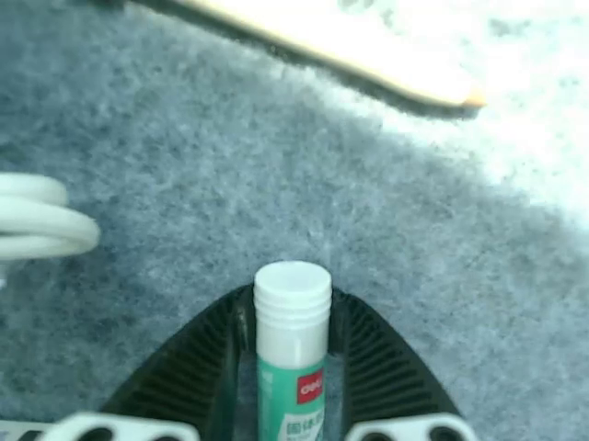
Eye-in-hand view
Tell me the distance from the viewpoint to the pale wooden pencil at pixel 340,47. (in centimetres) 9.6 centimeters.
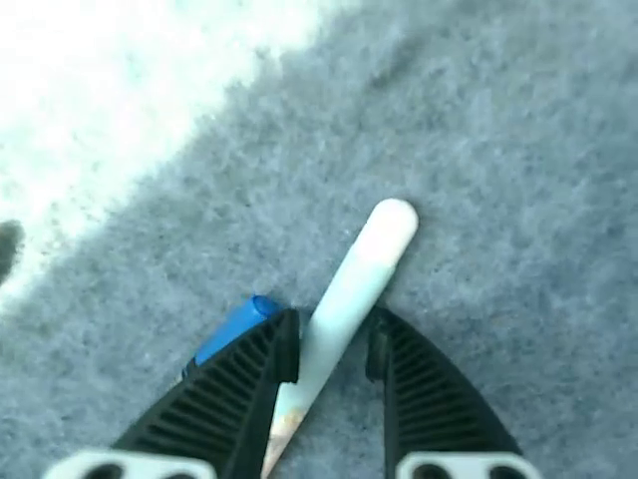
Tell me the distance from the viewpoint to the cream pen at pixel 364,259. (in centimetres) 10.8 centimeters.
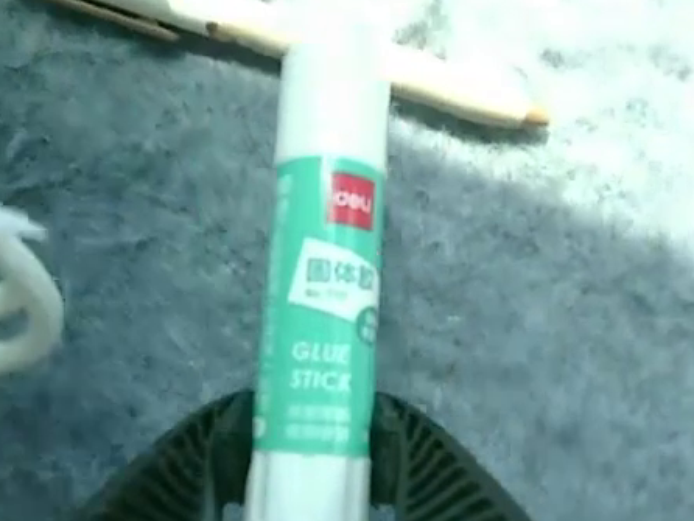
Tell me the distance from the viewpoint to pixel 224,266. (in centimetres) 16.0 centimeters.
